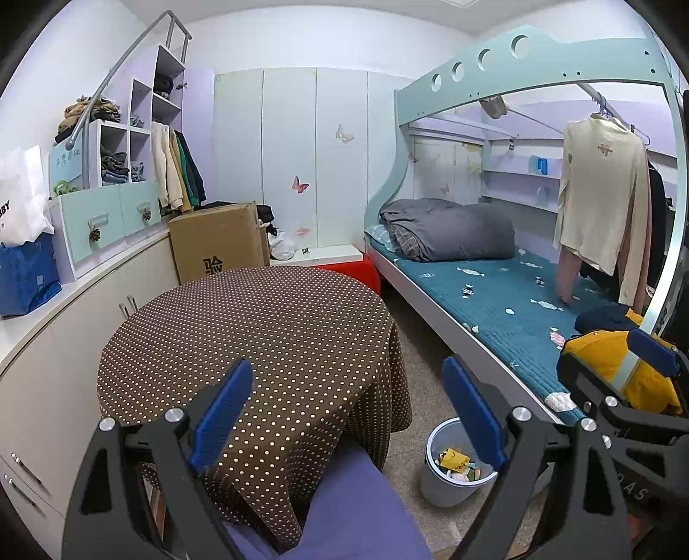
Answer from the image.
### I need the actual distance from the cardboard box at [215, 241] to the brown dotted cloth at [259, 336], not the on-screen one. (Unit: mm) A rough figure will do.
About 986 mm

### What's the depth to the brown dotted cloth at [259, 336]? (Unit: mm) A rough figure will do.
About 405 mm

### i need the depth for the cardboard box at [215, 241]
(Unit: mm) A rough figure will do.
About 1190 mm

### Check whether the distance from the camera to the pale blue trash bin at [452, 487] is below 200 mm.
Nope

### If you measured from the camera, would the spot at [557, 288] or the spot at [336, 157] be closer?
The spot at [557, 288]

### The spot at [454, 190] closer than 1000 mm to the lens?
Nope

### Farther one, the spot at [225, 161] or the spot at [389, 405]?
The spot at [225, 161]

